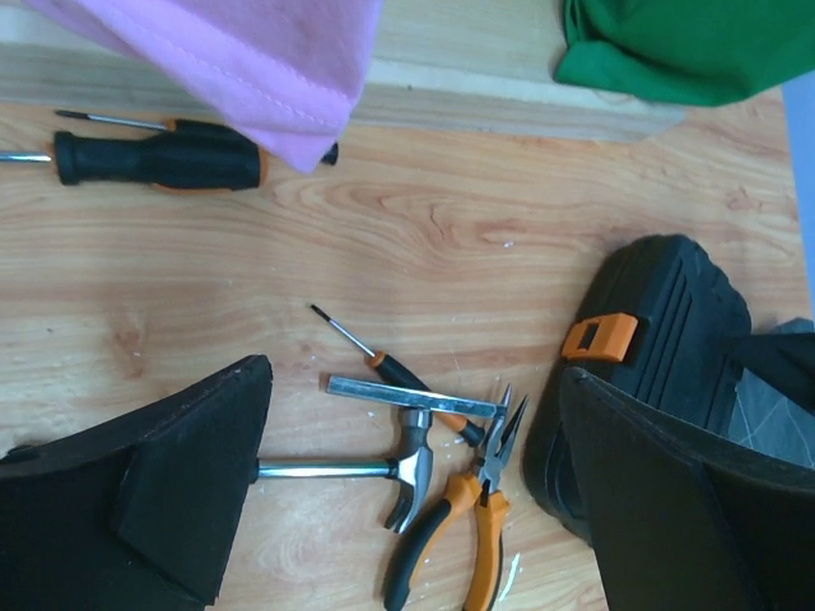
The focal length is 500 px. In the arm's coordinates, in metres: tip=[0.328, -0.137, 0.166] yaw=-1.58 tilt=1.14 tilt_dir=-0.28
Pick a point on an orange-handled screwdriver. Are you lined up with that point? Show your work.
Orange-handled screwdriver: at (383, 363)
Going straight down, the gripper lands at: (276, 385)
Gap right in the picture: about 0.063 m
Gap up in the picture: about 0.016 m
Picture right, in the arm's axes = (cos(yaw), sin(yaw)) = (cos(-1.58), sin(-1.58)) = (-0.009, -1.000)
Picture up, in the arm's axes = (-sin(yaw), cos(yaw)) = (1.000, -0.009)
Move = gap right * picture right + gap up * picture up = 0.063 * (-0.009, -1.000) + 0.016 * (1.000, -0.009) = (0.015, -0.063) m
Target = tip + move = (0.328, -0.137) + (0.015, -0.063) = (0.343, -0.200) m
Length of the move = sqrt(0.015^2 + (-0.063)^2) = 0.065 m
Lined up (within 0.02 m)? 0.065 >= 0.02, so no
